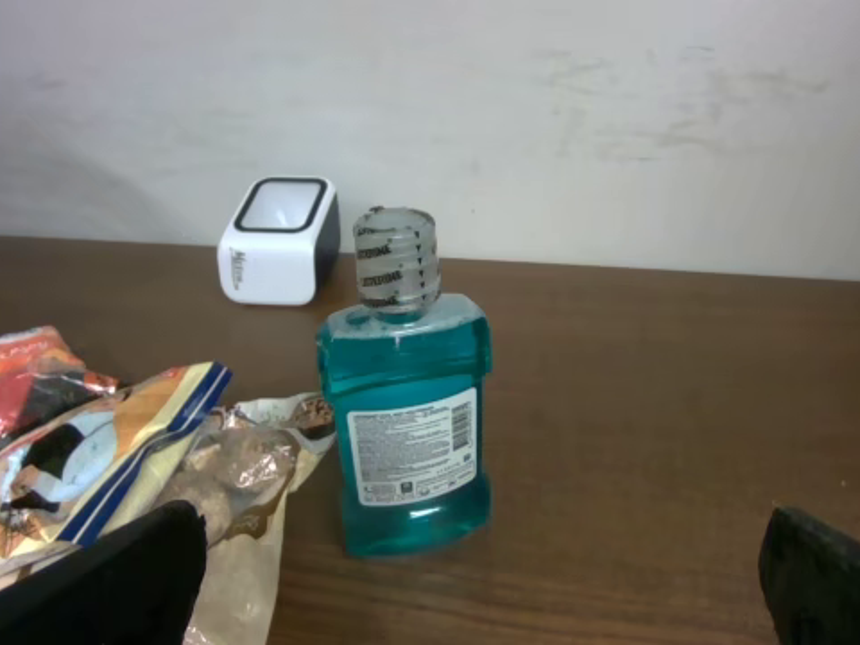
Q1. Estimate the camera's range to the blue mouthwash bottle at pixel (x=404, y=343).
A1. Somewhere near 0.238 metres.

Q2. In the real world, how wide is the blue mouthwash bottle at pixel (x=404, y=343)?
A2. About 0.068 metres across.

Q3. what is distance between the packet at pixel (x=9, y=509) and the blue mouthwash bottle at pixel (x=404, y=343)
A3. Straight line: 0.172 metres.

